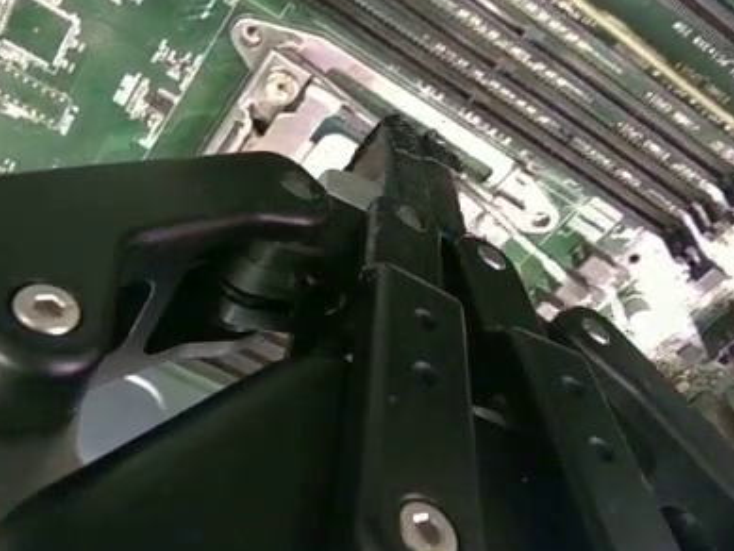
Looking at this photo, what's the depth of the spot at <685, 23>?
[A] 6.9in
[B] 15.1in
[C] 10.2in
A
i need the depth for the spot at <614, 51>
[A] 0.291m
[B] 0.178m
B
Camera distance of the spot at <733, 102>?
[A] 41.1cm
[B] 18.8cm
B
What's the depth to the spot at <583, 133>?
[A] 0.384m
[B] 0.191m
B
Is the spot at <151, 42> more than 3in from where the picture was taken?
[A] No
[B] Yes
B
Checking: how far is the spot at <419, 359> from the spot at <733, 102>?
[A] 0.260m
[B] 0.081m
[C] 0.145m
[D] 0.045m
C
